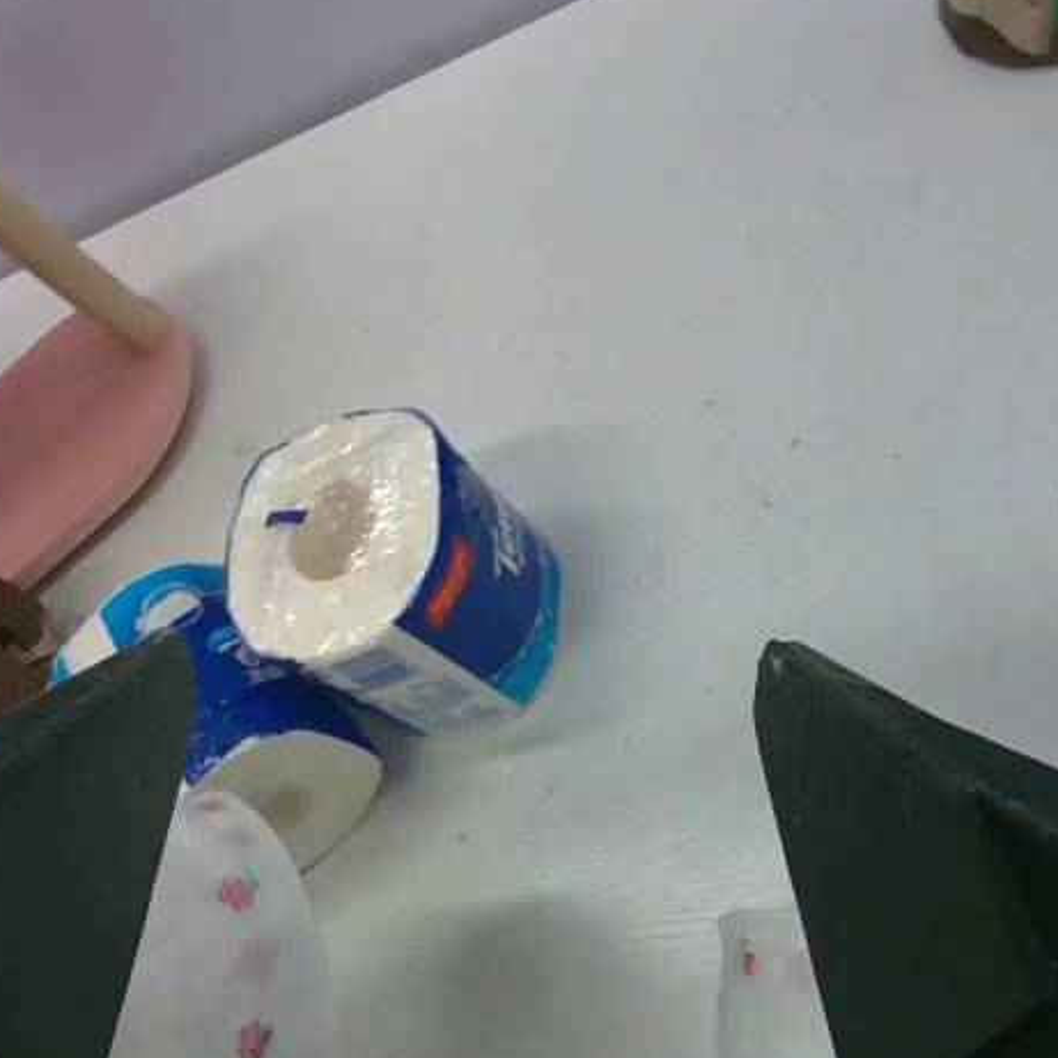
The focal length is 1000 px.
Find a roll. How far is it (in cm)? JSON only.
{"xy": [393, 570], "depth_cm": 35.7}
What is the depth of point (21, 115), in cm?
70.5
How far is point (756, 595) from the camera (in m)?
0.409
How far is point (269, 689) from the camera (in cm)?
39.4
